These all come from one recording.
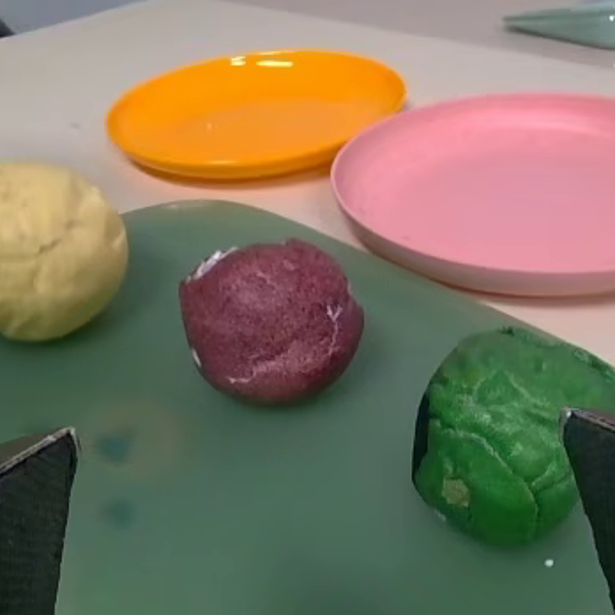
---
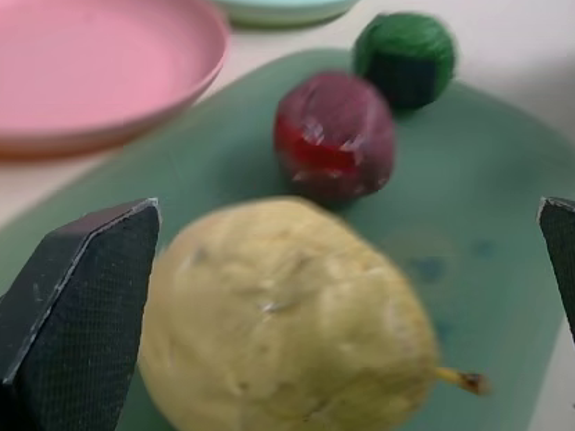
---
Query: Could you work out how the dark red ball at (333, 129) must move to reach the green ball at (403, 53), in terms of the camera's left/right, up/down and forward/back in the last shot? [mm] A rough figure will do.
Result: right by 42, up by 46, forward by 67
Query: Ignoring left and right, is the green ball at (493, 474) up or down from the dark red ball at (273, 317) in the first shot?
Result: down
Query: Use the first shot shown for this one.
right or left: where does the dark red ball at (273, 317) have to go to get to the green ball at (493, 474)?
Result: right
